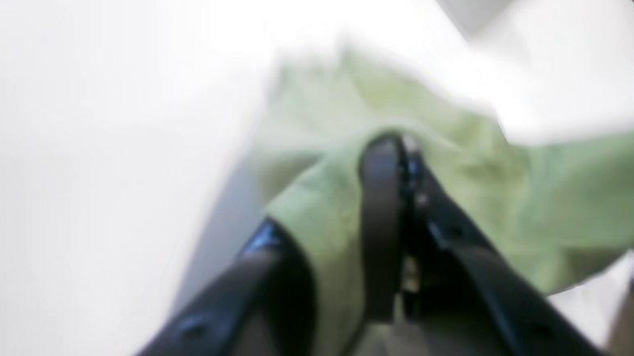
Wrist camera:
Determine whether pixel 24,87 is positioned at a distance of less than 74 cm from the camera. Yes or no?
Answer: Yes.
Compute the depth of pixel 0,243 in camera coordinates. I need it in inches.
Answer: Looks like 10.5 in.
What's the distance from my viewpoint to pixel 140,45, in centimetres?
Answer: That's 35.1 cm.
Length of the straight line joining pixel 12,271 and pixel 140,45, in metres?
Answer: About 0.178 m, straight-line.
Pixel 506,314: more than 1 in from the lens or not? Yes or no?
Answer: Yes.
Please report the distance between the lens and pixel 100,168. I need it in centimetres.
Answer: Roughly 30.4 cm.
